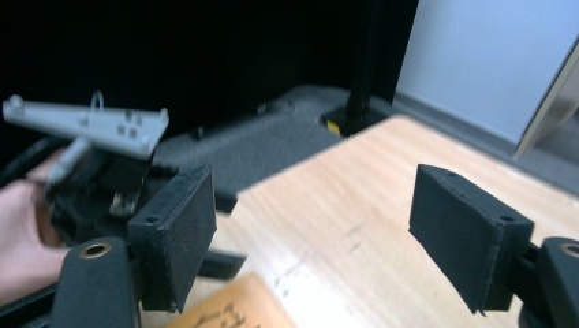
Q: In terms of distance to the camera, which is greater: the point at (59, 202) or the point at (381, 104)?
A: The point at (381, 104)
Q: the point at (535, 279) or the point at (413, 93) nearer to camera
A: The point at (535, 279)
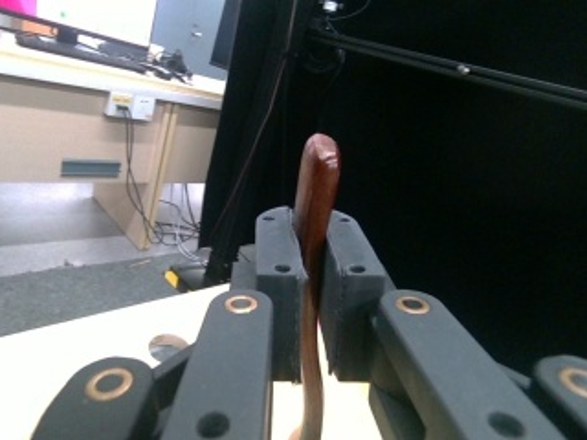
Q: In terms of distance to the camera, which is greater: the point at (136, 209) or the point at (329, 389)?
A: The point at (136, 209)
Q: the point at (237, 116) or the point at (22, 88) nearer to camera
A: The point at (22, 88)
